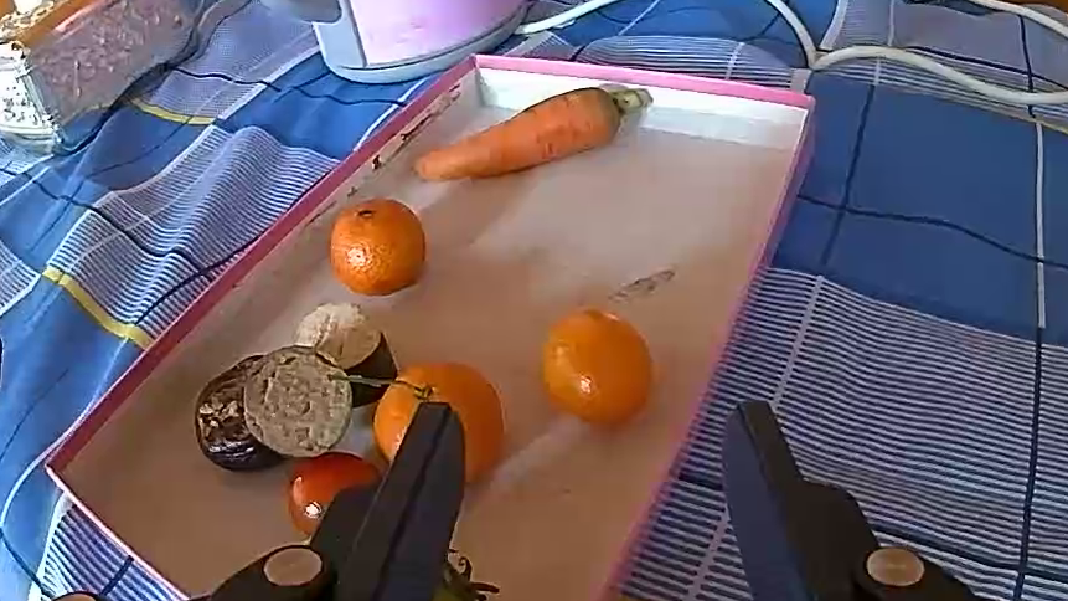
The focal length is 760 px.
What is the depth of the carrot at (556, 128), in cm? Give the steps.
Physical span ≈ 11.8 cm
Endpoints: (418, 174), (650, 97)
Span in the image = √((650 - 418)² + (174 - 97)²) = 244 px
Distance = focal length × physical span / span in the image = 760 × 11.8 / 244 = 36.8 cm
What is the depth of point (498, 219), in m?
0.338
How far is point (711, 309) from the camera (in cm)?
28.2
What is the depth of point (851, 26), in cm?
46.1
